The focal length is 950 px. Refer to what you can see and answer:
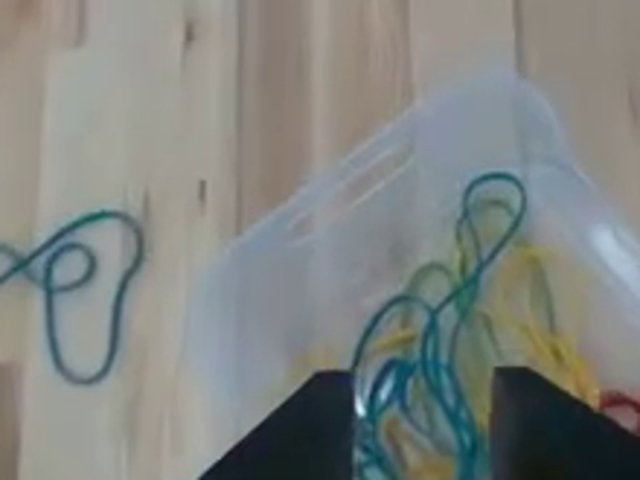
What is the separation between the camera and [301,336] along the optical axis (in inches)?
15.19

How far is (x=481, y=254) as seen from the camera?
375mm

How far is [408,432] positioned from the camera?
36.4 cm

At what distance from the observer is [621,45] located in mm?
382

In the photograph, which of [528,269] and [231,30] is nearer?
[528,269]

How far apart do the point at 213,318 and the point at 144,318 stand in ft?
0.105

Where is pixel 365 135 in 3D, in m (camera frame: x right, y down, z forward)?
(0.019, -0.044, 0.401)

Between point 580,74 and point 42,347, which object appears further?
point 42,347

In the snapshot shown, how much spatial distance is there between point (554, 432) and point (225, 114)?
0.348 metres

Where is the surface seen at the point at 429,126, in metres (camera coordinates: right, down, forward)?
(0.046, -0.047, 0.394)

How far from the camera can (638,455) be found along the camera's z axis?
3.16 inches

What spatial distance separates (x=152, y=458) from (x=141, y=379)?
1.31 inches

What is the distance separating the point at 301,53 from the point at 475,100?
0.081m

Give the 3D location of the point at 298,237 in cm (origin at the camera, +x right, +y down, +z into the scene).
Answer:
(-0.9, -0.1, 39.7)

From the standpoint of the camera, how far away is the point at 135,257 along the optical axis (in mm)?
414

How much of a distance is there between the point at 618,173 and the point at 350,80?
0.120m

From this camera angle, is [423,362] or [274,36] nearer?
[423,362]

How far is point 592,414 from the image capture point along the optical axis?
0.090 metres

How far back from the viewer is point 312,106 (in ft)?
1.347

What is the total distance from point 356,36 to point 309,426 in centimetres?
34.3

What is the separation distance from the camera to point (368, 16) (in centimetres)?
41.4
